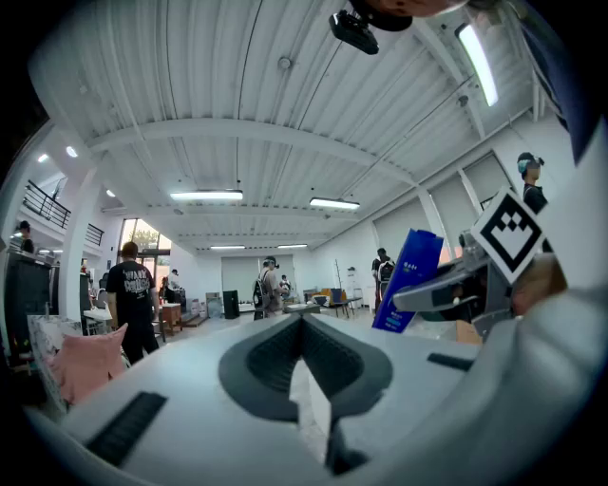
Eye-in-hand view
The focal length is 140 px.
The point at (409, 275) and the spot at pixel (234, 219): distance? Round it. Answer: about 3.9 meters
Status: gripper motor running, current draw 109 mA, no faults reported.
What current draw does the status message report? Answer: 109 mA
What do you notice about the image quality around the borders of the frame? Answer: The view is strongly curved by a fisheye lens, and the corners fade to black.
Report the depth value at the spot at pixel (387, 165). Round it. Answer: about 2.1 meters
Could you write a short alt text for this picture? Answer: A fisheye view from a gripper shows several people standing around a large white room with a ribbed ceiling.
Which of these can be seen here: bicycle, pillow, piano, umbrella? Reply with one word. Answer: Pillow
the depth at the spot at pixel (234, 219)? Round it. Answer: about 3.5 meters
